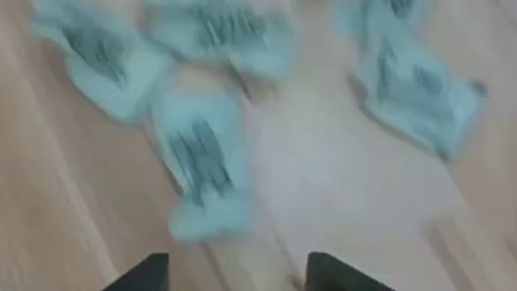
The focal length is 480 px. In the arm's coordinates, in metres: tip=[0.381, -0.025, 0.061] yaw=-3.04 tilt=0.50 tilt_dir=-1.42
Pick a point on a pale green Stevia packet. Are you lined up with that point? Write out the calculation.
Pale green Stevia packet: at (118, 65)
Going straight down, the gripper lands at: (226, 264)
Error right in the image ≈ -0.042 m
Error up in the image ≈ 0.080 m
Image right, in the arm's axes = (cos(yaw), sin(yaw)) = (cos(-3.04), sin(-3.04)) = (-0.995, -0.101)
Image up, in the arm's axes = (-sin(yaw), cos(yaw)) = (0.101, -0.995)
Move = error right × image right + error up × image up = -0.042 × (-0.995, -0.101) + 0.080 × (0.101, -0.995) = (0.050, -0.075) m
Target = tip + move = (0.381, -0.025) + (0.050, -0.075) = (0.431, -0.100) m
Distance to move = √(0.050² + (-0.075)²) = 0.090 m
Lined up (within 0.02 m)? 0.090 ≥ 0.02, so no
